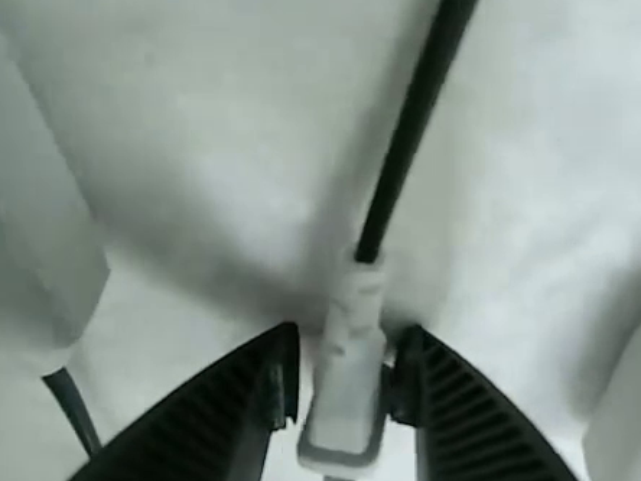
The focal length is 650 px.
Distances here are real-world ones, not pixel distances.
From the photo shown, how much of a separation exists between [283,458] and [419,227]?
7.7cm

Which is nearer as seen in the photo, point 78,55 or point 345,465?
point 78,55

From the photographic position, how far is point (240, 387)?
0.352 feet

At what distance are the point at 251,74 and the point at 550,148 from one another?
0.04 meters

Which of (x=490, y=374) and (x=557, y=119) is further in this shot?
(x=490, y=374)

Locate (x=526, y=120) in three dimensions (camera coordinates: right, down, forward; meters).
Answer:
(0.028, -0.016, 0.090)

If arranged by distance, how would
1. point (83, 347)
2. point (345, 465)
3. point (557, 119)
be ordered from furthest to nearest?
1. point (83, 347)
2. point (345, 465)
3. point (557, 119)

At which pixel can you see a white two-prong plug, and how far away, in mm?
(344, 413), 112 mm

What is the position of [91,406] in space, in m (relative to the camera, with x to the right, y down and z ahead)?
(-0.051, 0.037, 0.147)

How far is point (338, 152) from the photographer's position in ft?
0.32

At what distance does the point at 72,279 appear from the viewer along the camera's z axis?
3.82 inches

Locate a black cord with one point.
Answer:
(423, 96)

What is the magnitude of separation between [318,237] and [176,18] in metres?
0.04

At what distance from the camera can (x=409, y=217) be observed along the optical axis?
103mm

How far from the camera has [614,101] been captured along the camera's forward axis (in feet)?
0.29

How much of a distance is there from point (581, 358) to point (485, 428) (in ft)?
0.12

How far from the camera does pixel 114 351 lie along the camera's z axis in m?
0.13

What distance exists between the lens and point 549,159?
9.4 cm

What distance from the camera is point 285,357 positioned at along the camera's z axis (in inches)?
4.54
